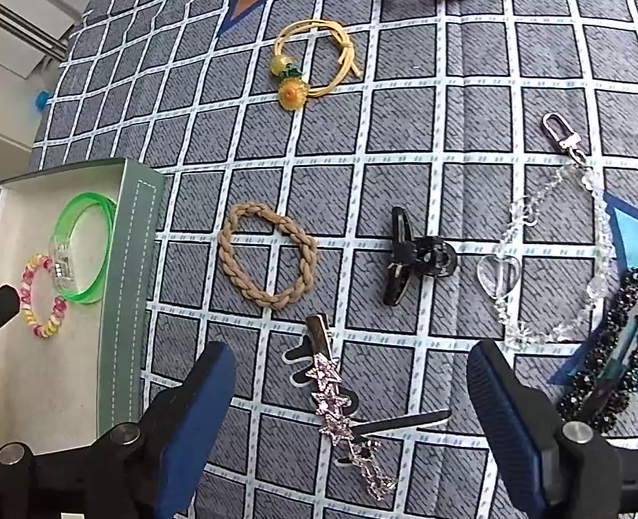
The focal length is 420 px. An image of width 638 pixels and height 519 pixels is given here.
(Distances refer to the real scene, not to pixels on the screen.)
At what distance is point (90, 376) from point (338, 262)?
191 millimetres

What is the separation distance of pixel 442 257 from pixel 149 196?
175 millimetres

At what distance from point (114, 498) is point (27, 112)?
1215mm

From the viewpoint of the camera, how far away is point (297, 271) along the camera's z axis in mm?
211

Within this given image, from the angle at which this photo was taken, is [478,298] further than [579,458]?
Yes

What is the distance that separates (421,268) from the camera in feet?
0.57

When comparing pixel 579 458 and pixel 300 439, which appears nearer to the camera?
pixel 579 458

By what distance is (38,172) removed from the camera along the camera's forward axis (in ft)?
0.90

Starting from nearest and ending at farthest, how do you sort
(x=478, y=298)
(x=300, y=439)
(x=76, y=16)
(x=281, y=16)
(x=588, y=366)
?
(x=588, y=366)
(x=478, y=298)
(x=300, y=439)
(x=281, y=16)
(x=76, y=16)

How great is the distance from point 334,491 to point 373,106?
0.643 feet

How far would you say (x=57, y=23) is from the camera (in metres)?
0.86

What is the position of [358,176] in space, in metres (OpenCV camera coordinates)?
(0.020, -0.041, 0.207)

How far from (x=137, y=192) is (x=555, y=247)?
0.743 ft

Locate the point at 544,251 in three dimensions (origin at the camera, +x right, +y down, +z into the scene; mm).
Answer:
(98, -3, 167)

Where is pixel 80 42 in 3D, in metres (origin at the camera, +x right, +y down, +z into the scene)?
(-0.247, -0.214, 0.338)

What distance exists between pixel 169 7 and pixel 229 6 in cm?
7.2

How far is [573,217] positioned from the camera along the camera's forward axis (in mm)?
164

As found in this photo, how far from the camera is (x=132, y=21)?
0.32 m

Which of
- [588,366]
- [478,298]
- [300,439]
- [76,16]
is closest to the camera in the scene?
[588,366]

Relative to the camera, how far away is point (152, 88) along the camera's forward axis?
28.2 cm

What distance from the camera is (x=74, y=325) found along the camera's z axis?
0.874ft

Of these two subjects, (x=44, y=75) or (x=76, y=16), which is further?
(x=44, y=75)

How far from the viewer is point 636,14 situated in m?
0.16
